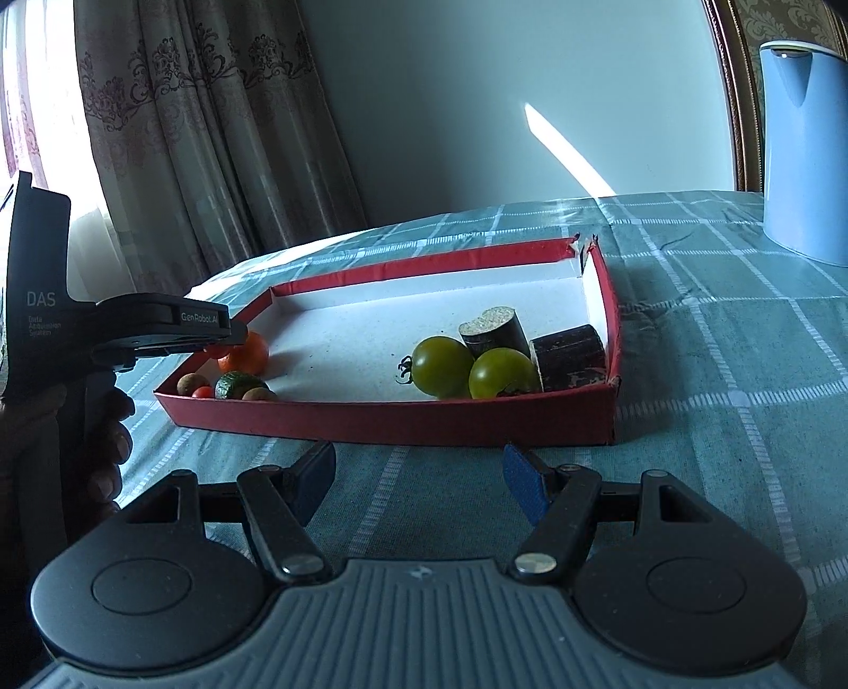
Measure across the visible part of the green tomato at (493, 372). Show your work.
Physical span ~ 3.2 cm
Endpoints: (469, 377), (534, 366)
Apparent span = sqrt((534 - 469)**2 + (377 - 366)**2) = 66 px
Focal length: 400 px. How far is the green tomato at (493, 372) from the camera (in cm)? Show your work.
Depth = focal length * physical span / apparent span = 400 * 3.2 / 66 = 19.4 cm
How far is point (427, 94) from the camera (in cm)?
101.5
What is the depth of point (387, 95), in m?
1.073
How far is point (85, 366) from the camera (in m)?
0.127
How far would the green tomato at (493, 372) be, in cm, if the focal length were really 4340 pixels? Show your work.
Depth = focal length * physical span / apparent span = 4340 * 3.2 / 66 = 210.4 cm
